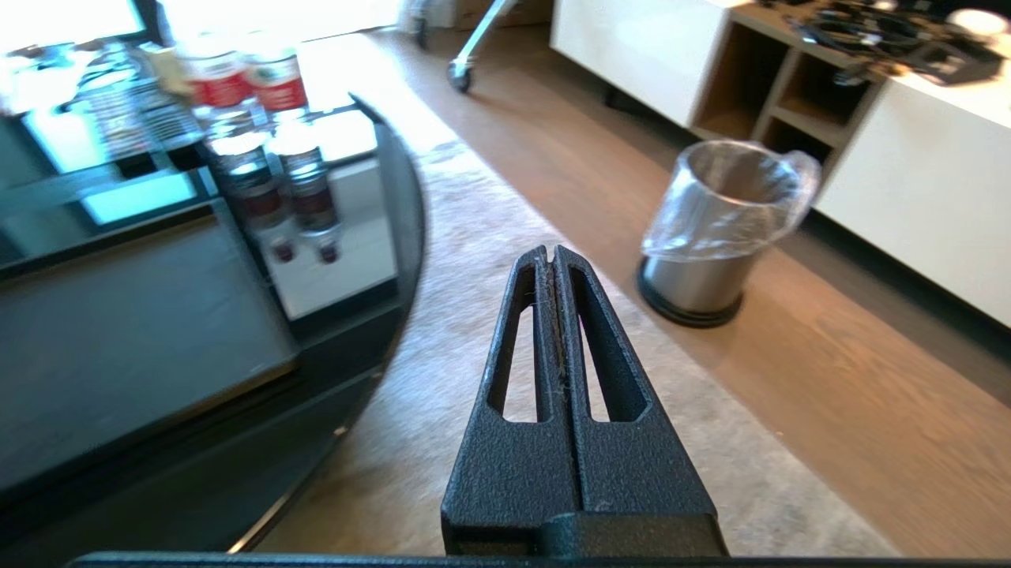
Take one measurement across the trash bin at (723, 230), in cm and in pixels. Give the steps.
True size ≈ 36.2 cm
Edges: (683, 324), (760, 145)
Size in the image = sqrt((760 - 683)^2 + (324 - 145)^2) = 195 px
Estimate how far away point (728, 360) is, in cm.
98.7
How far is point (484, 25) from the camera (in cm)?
155.3
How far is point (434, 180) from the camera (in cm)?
132.0
